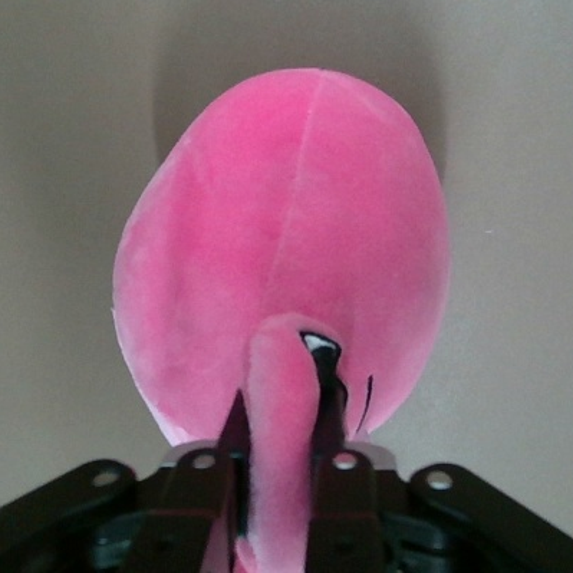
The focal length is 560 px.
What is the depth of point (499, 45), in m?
0.250
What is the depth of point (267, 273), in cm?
17.5
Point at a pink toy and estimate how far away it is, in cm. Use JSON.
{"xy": [292, 217], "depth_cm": 18.0}
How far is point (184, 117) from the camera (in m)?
0.289
